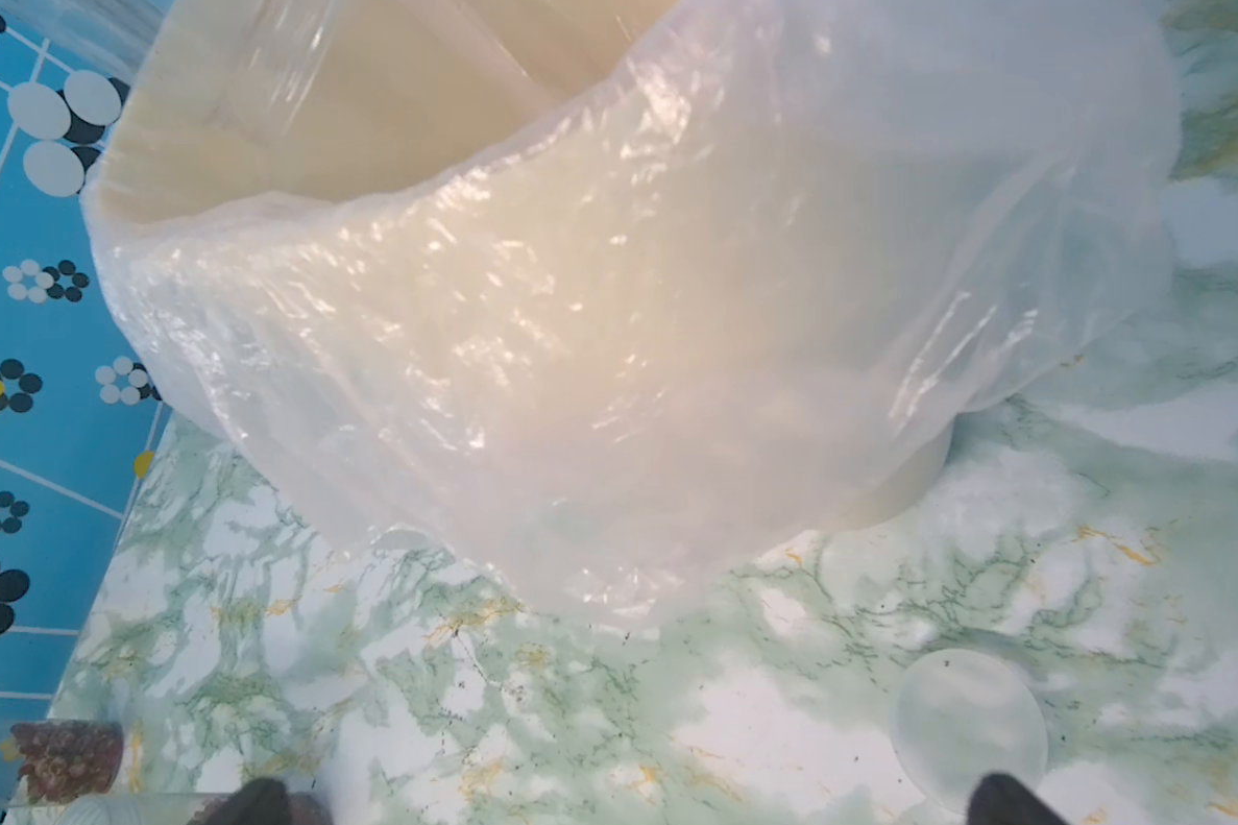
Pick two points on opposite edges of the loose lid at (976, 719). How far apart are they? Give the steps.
True span ≈ 5.6 cm
Edges: (895, 752), (1034, 696)
Span in pixels = √((1034 - 895)² + (752 - 696)²) = 150 px
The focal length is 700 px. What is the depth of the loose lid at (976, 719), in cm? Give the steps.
Distance = focal length · true span / span in pixels = 700 · 5.6 / 150 = 26.1 cm
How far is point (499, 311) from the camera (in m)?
0.114
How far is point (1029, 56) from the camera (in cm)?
9.9
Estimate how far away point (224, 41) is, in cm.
21.7
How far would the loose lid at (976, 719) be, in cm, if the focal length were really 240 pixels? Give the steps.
Distance = focal length · true span / span in pixels = 240 · 5.6 / 150 = 9.0 cm
